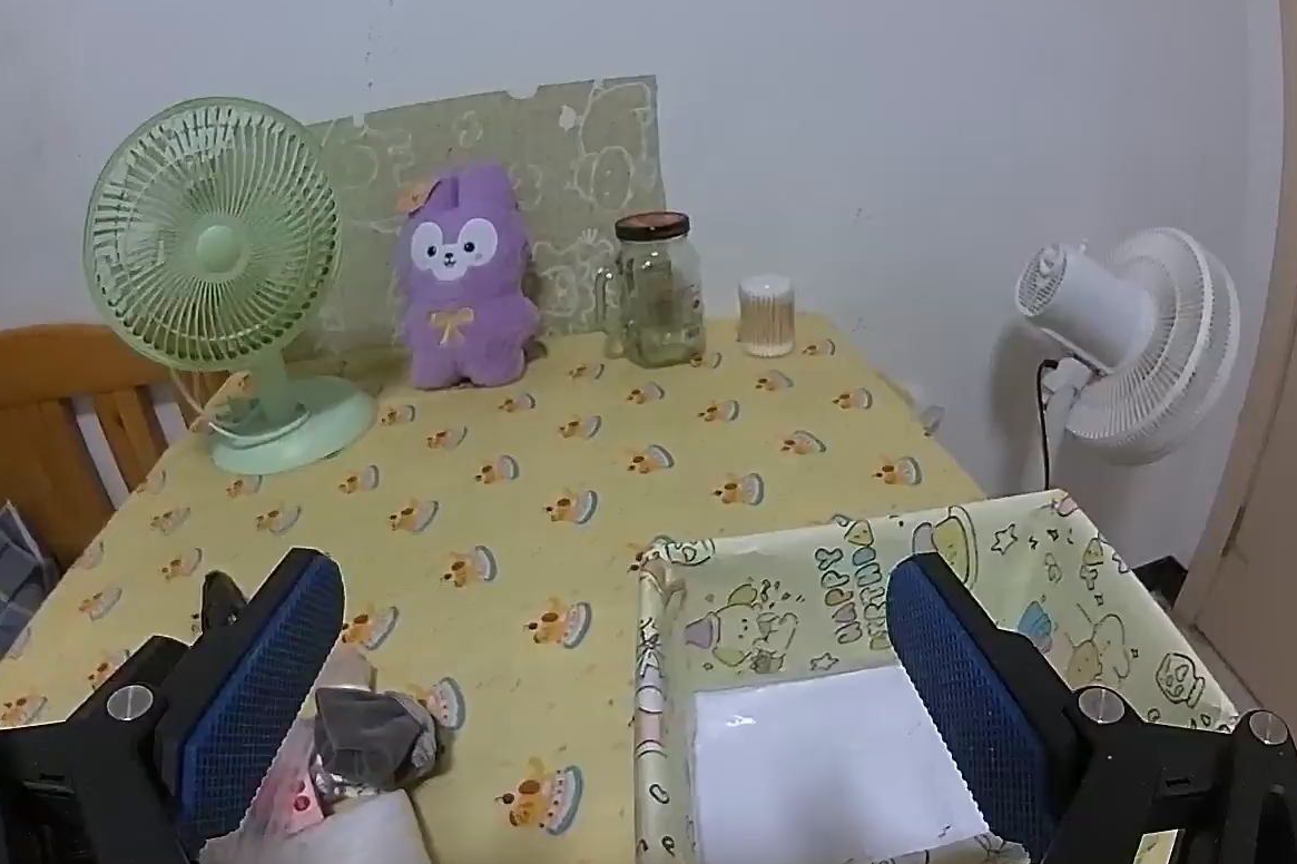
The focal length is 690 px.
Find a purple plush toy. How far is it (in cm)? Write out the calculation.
Pixel: (460, 263)
Edges: (403, 288), (524, 269)
Apparent span = sqrt((524 - 403)**2 + (288 - 269)**2) = 122 px
Physical span ~ 12.5 cm
Distance = focal length * physical span / apparent span = 690 * 12.5 / 122 = 70.7 cm
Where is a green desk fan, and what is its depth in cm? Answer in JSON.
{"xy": [213, 217], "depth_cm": 43.3}
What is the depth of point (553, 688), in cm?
32.3
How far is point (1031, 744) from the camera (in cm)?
6.0
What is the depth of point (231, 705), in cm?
6.7
